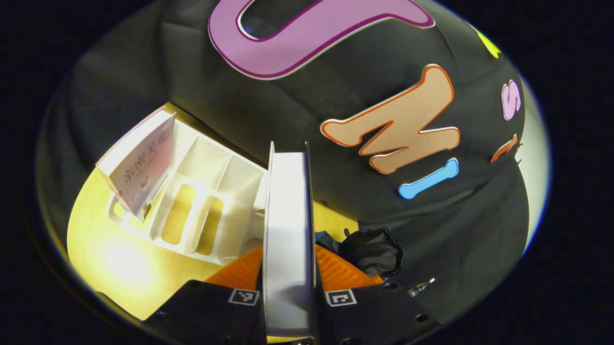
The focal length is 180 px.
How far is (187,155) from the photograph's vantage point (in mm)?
313

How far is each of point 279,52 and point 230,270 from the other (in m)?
0.262

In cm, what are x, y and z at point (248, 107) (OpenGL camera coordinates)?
(-12.7, 16.5, -33.9)

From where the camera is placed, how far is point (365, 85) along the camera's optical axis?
0.265m

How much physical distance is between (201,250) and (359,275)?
0.385 metres

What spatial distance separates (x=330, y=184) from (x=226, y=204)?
0.348 meters

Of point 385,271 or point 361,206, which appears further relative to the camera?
point 361,206

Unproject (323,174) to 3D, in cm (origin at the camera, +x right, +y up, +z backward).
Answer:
(5.4, -0.9, -54.0)

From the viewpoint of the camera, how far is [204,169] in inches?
13.97

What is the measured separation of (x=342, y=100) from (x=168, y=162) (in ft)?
1.274

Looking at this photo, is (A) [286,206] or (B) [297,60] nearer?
(A) [286,206]

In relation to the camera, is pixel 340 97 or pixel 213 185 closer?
pixel 340 97

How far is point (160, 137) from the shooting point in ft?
0.641

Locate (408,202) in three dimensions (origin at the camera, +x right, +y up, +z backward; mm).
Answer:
(505, -168, -737)

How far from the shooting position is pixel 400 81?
0.242 meters

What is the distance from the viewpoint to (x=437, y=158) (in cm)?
44.3

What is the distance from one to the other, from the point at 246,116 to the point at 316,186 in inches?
14.56

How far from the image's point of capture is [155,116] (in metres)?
0.178

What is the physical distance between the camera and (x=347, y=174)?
532 mm

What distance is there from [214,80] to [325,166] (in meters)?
0.388

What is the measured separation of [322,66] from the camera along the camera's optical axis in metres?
0.244

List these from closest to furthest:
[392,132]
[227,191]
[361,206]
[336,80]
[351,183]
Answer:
1. [336,80]
2. [392,132]
3. [227,191]
4. [351,183]
5. [361,206]

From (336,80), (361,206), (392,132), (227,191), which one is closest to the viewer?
(336,80)
